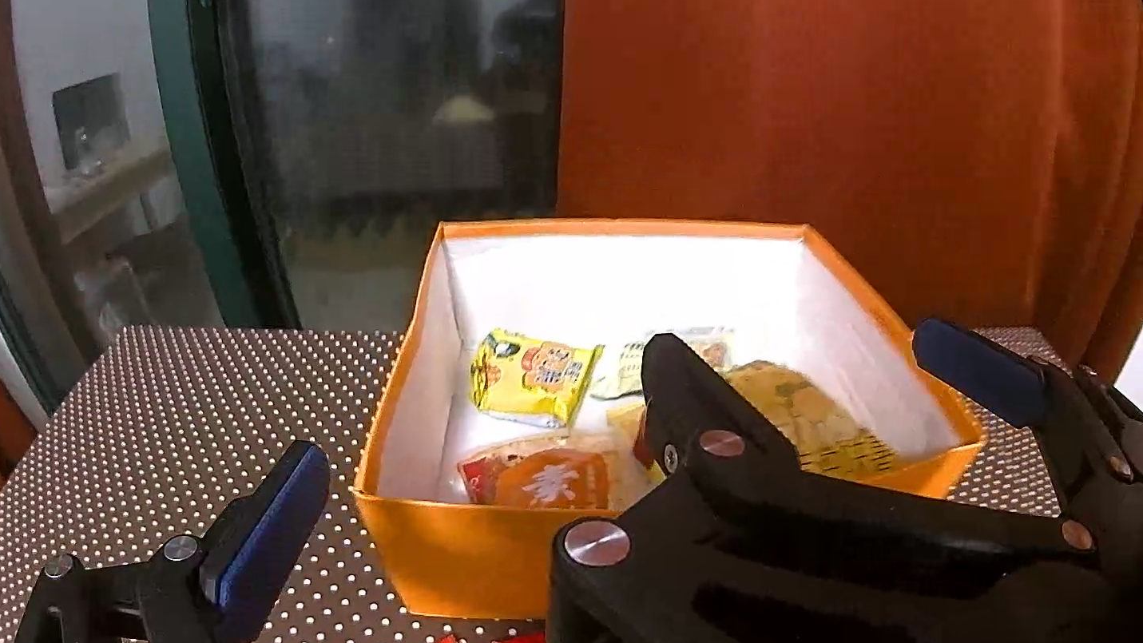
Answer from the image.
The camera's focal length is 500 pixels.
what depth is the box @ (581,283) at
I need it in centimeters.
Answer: 39.2 cm.
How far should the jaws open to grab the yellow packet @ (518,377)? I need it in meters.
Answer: 0.087 m.
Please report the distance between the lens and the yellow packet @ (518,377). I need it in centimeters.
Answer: 36.2 cm.
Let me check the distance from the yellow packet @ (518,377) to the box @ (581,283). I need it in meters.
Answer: 0.091 m.
